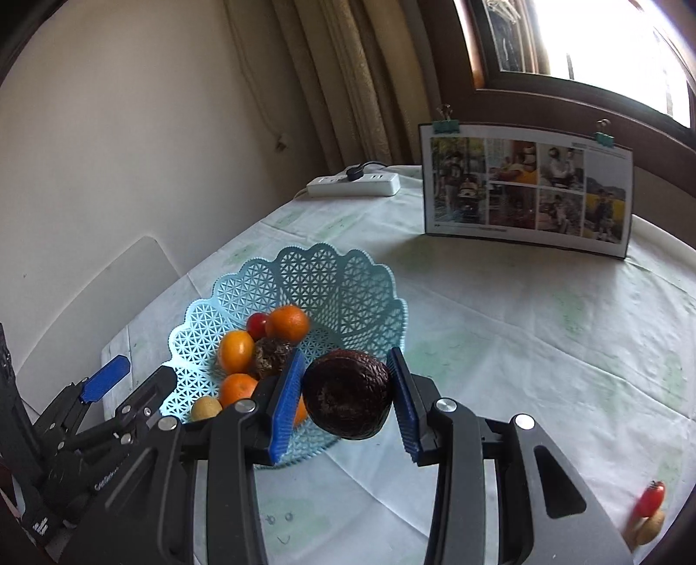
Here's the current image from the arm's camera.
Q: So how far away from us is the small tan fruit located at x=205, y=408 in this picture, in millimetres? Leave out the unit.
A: 160
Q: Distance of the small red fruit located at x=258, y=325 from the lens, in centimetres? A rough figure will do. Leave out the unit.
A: 24
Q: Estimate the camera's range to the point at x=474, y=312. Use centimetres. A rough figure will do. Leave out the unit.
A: 22
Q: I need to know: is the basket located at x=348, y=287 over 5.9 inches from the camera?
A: Yes.
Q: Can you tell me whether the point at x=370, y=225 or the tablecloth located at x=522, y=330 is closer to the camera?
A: tablecloth located at x=522, y=330
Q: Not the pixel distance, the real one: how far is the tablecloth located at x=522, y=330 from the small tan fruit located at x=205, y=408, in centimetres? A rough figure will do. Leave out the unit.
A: 26
